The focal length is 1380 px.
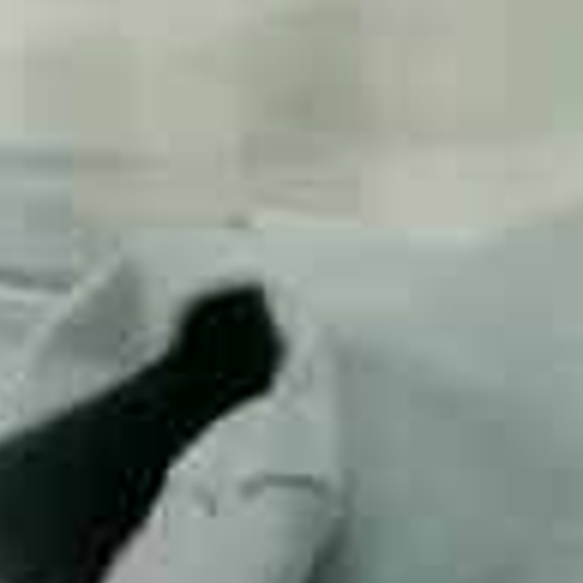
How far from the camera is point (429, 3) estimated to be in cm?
39.4

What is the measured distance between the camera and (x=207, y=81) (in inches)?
16.72

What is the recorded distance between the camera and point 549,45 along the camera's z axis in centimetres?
37.9

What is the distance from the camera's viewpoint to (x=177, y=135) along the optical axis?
430mm

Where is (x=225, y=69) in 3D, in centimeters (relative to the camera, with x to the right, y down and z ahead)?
(-2.0, -6.5, 42.2)

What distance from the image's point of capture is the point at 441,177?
1.286 ft

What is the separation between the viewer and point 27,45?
45.3 cm

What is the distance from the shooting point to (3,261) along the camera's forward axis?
457 millimetres

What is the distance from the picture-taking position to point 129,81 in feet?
1.433

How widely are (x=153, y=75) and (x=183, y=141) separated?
0.075 feet

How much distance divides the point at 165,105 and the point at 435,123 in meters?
0.088

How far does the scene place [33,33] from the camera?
0.452 m

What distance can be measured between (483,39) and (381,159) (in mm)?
41

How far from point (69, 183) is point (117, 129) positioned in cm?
2.4

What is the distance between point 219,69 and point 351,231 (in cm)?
6.5

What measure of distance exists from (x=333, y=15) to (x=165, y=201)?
0.245 ft

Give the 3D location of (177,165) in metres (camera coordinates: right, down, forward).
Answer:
(-0.035, -0.038, 0.430)

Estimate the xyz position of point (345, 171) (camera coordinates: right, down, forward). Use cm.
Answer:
(1.5, -3.4, 40.5)
